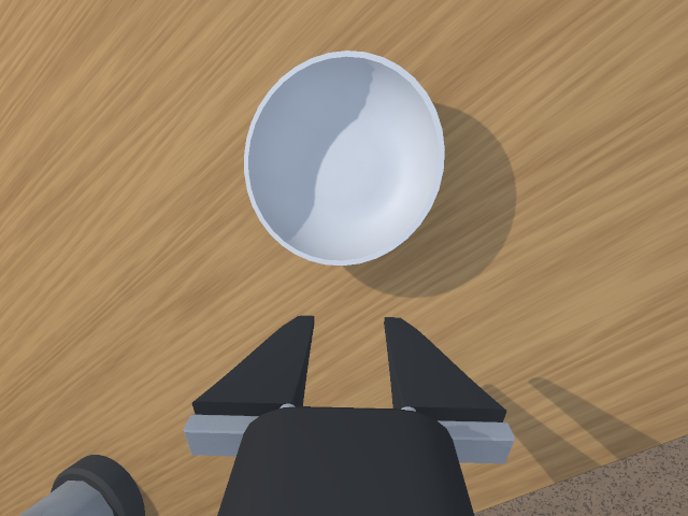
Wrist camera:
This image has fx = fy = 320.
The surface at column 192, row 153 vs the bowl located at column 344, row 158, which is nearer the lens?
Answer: The bowl located at column 344, row 158.
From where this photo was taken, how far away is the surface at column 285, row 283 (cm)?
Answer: ~22.8 cm.
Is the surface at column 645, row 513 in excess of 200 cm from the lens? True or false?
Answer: False.
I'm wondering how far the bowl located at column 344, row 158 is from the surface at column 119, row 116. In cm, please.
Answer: ~18.7 cm.
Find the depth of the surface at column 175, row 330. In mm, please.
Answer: ~259 mm.
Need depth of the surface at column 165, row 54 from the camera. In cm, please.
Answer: ~23.4 cm.
